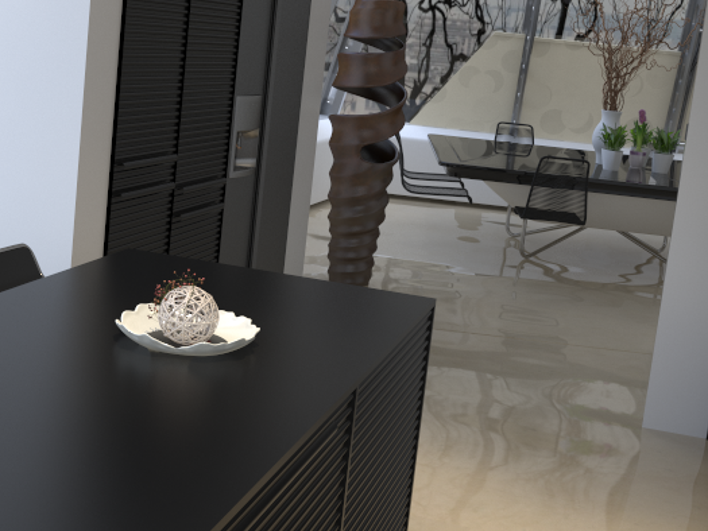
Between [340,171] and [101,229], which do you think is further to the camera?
[340,171]

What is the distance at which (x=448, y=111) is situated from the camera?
40.1ft

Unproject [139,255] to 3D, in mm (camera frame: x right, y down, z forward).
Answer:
(-673, -32, 3721)

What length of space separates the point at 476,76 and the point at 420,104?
0.65 meters

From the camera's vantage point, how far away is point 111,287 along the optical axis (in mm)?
3254

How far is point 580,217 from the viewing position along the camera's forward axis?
8.36 m

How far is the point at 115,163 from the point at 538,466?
6.71 feet

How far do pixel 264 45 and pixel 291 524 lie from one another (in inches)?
157

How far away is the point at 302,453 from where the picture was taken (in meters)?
2.33

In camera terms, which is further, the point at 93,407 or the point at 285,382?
the point at 285,382

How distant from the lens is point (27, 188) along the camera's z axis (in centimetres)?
438

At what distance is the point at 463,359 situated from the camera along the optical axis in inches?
247

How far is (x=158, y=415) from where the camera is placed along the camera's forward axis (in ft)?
7.48

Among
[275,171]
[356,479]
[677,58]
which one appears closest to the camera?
[356,479]

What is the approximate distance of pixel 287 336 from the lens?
9.74ft

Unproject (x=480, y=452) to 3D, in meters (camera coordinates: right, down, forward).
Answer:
(0.51, 0.75, 4.88)

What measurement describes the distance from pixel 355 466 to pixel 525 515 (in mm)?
1624

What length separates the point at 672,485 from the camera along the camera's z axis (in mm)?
4765

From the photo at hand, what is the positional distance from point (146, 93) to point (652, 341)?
3694 mm

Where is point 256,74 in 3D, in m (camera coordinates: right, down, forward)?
(-0.48, -0.95, 5.91)

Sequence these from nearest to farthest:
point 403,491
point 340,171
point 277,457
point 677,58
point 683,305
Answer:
point 277,457 < point 403,491 < point 683,305 < point 340,171 < point 677,58

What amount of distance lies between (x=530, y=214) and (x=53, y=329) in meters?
6.16

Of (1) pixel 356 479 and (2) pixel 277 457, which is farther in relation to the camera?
(1) pixel 356 479
